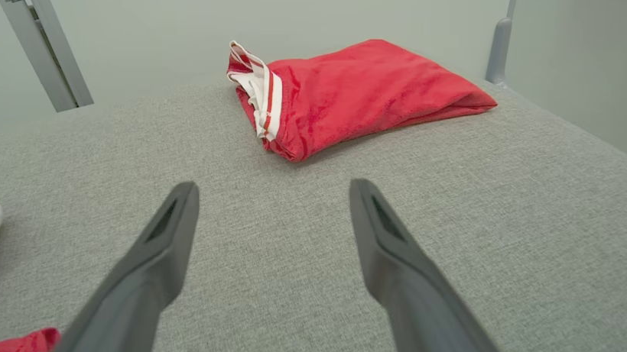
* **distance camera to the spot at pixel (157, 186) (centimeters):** 27.9
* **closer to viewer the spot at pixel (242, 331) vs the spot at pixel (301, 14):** spot at pixel (242, 331)
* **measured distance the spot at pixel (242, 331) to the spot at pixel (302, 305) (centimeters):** 3.5
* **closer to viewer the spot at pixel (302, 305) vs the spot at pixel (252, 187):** spot at pixel (302, 305)
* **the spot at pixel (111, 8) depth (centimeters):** 62.8
